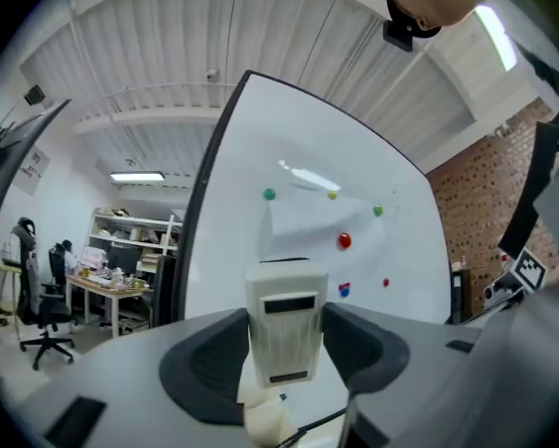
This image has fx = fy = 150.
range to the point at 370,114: 61 inches
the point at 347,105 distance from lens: 59 inches
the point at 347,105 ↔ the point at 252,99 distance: 74 inches
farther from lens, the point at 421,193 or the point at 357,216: the point at 421,193
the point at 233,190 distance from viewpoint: 9 inches
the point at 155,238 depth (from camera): 110 inches
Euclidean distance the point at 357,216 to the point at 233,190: 10 inches
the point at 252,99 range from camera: 13 inches
